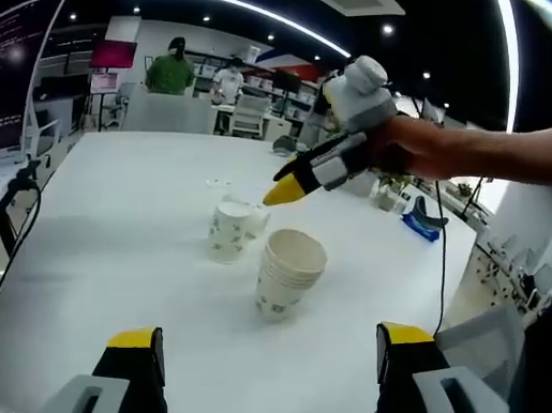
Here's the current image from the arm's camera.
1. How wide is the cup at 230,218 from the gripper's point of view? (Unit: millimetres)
54
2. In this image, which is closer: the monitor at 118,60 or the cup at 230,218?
cup
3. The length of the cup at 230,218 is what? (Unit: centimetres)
10.0
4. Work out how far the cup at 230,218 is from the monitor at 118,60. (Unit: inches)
108.5
